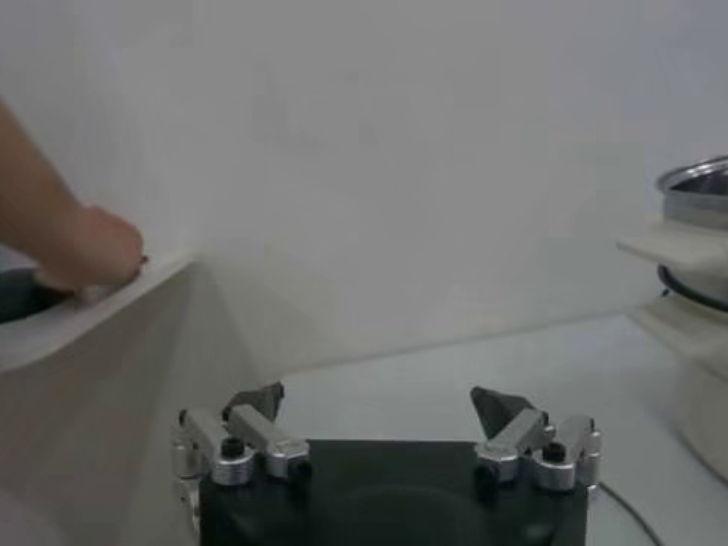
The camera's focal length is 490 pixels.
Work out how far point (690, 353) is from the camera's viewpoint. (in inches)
12.1 inches.
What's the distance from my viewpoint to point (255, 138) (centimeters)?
60.6 centimeters.
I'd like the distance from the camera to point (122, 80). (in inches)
23.3 inches.
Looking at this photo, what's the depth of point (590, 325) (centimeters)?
62.3 centimeters.
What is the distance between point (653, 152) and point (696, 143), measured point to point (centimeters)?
5.1 centimeters.
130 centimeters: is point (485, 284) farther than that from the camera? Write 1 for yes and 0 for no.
0
